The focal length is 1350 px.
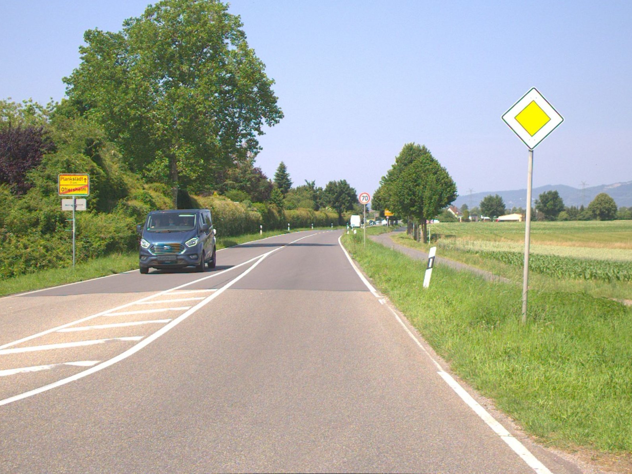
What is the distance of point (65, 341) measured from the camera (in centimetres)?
1707

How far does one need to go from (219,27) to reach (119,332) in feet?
195

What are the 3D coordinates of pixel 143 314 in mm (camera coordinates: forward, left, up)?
(21677, 2757, -1234)

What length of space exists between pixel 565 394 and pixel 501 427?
1290mm

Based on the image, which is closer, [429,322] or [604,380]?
[604,380]

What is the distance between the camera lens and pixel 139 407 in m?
10.9

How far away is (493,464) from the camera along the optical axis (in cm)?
846

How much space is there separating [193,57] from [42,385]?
68236 mm

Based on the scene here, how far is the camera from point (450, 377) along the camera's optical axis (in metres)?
13.3

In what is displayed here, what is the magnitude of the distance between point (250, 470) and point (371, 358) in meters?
7.21

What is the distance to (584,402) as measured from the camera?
10962 millimetres

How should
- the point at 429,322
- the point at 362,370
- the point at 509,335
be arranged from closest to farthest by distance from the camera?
1. the point at 362,370
2. the point at 509,335
3. the point at 429,322

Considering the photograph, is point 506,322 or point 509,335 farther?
point 506,322

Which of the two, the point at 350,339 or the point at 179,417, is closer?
the point at 179,417

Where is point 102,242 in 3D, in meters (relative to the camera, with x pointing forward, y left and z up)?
(50.61, 7.99, -0.20)

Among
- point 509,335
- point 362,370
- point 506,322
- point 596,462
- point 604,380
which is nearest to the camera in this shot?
point 596,462

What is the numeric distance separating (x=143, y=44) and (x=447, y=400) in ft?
230

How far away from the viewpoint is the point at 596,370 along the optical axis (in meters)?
12.3

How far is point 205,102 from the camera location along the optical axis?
249 ft

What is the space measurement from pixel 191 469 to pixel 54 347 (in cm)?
838

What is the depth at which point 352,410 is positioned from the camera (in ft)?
35.6

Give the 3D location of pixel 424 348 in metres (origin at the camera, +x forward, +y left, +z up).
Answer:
(16.17, -1.29, -1.33)

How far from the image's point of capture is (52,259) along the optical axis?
46.0 metres
